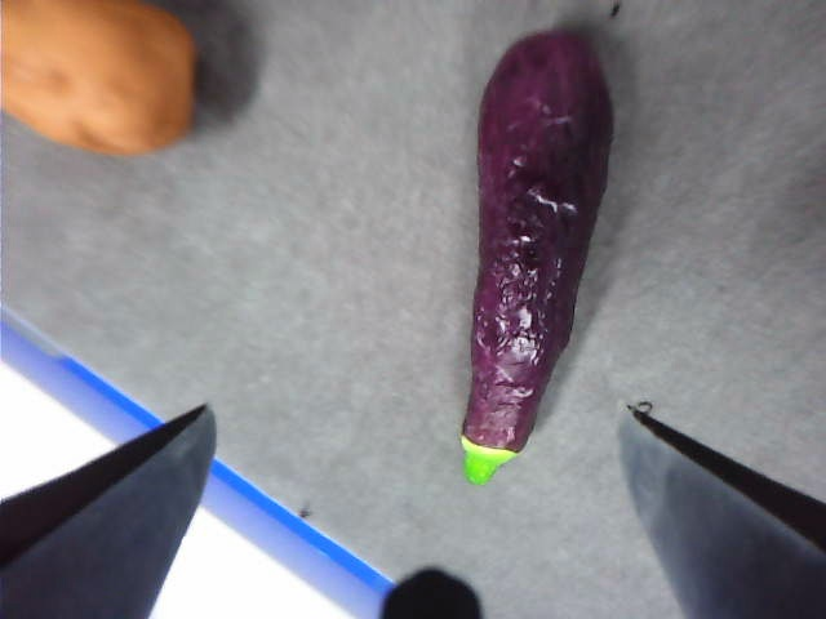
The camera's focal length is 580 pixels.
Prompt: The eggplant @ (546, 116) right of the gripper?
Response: Yes.

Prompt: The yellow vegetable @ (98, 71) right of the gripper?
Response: No.

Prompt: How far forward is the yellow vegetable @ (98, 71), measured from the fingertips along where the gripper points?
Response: 3.8 inches.

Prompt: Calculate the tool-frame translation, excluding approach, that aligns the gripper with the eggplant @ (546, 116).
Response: 1.5 inches right; 2.5 inches up.

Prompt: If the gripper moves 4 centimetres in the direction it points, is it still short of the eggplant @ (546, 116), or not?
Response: Yes.

